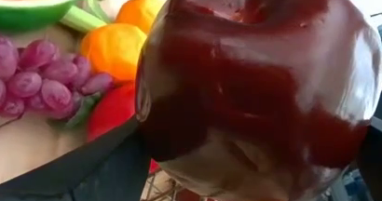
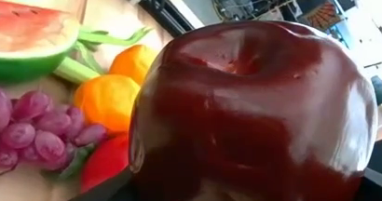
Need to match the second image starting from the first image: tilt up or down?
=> up
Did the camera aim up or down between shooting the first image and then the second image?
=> up
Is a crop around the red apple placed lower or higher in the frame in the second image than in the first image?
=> lower
